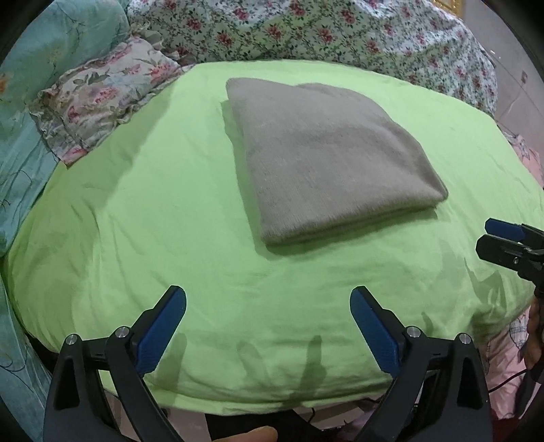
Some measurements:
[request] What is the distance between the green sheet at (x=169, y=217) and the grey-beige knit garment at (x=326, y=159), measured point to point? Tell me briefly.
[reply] approx 0.174 m
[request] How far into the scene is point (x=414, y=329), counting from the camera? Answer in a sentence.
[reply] Its depth is about 0.064 m.
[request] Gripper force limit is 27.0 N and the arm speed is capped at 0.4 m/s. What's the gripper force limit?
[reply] The gripper force limit is 27.0 N.
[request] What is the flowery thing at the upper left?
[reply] It looks like a pillow or cushion with a floral cover.
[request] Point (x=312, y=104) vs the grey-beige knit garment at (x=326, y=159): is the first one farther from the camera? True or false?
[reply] True
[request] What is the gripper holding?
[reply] Nothing, it's empty.
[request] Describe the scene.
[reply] A grey-beige piece of clothing or fabric lies on a surface covered with a light green sheet. Floral and teal fabrics surround it, and two dark gripper fingers reach in from the bottom. Part of another dark gripper or robot arm is visible at the right edge.
